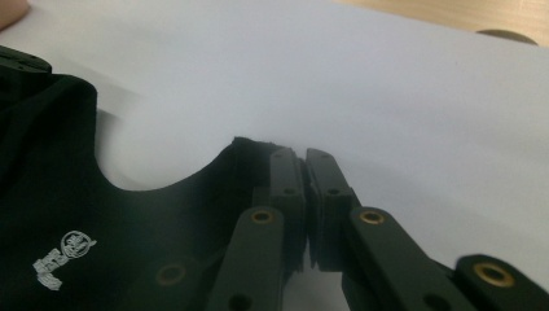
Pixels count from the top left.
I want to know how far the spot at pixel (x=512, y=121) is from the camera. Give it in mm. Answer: Around 143 millimetres.
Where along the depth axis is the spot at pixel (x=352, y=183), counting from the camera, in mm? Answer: Around 136 millimetres.
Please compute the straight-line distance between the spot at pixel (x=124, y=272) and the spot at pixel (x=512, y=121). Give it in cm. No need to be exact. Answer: Around 19 centimetres.
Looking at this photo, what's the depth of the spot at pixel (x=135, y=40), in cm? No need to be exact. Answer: Around 23 centimetres.
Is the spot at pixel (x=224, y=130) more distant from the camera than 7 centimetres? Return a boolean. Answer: True
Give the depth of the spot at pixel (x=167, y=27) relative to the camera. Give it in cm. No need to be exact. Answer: Around 24 centimetres.
